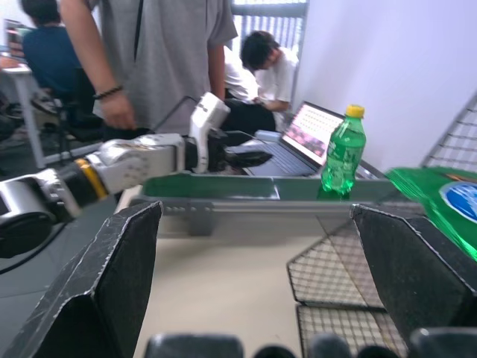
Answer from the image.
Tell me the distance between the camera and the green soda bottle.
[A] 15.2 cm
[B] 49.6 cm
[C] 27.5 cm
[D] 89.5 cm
[B] 49.6 cm
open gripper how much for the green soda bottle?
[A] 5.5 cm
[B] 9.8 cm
[A] 5.5 cm
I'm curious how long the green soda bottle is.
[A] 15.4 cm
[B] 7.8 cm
[A] 15.4 cm
